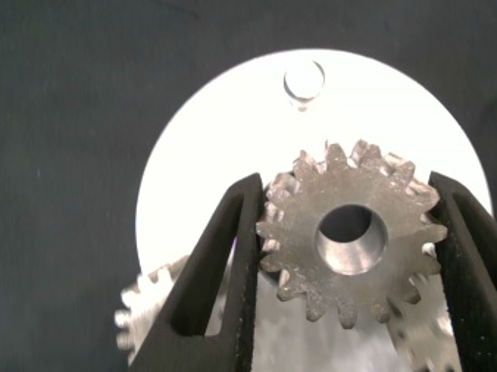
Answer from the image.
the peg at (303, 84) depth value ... 6 inches
